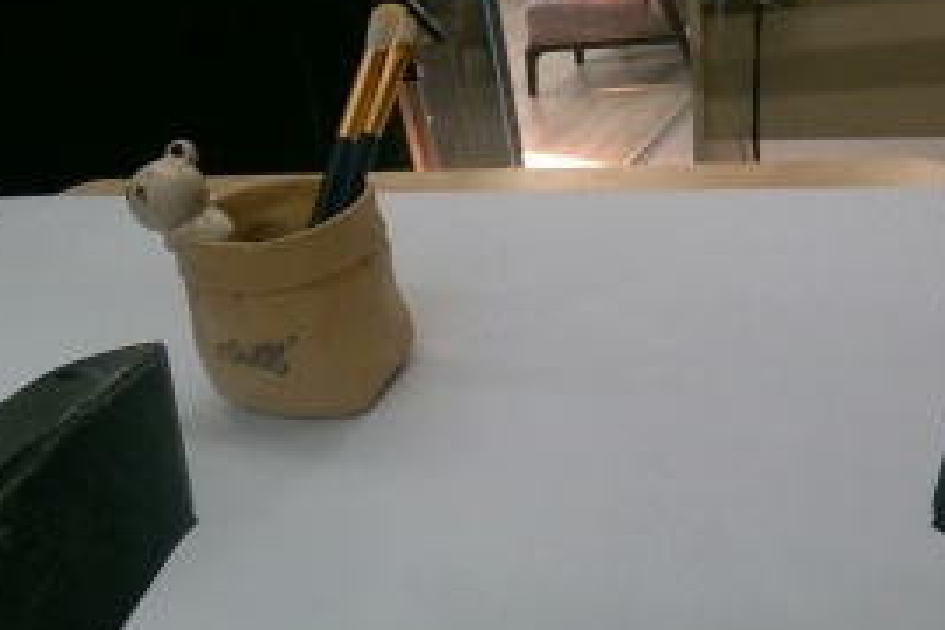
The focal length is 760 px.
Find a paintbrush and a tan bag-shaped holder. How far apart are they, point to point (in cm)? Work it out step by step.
Paintbrush: at (390, 15), depth ≈ 29.3 cm
Tan bag-shaped holder: at (302, 327), depth ≈ 27.2 cm
Difference in the image plane ≈ 12.6 cm
Depth difference = 29.3 - 27.2 = 2.1 cm
Distance = √(difference in the image plane² + depth difference²) = √(12.6² + 2.1²) = 12.8 cm
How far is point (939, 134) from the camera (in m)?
1.360
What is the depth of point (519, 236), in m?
0.419
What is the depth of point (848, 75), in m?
1.365
